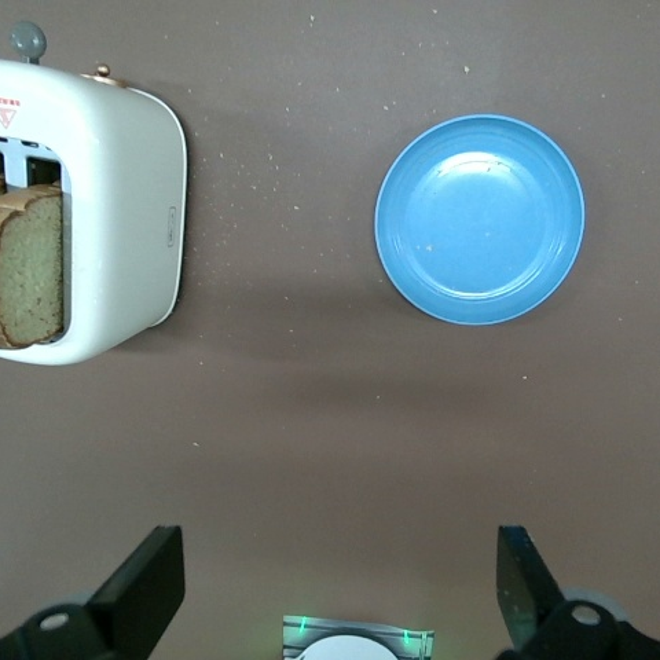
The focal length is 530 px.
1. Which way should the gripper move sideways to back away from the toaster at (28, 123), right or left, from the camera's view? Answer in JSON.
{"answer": "right"}
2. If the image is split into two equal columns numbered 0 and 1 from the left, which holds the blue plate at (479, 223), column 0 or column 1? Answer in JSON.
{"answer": "column 1"}
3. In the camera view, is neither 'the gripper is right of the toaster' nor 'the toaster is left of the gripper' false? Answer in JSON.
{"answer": "yes"}
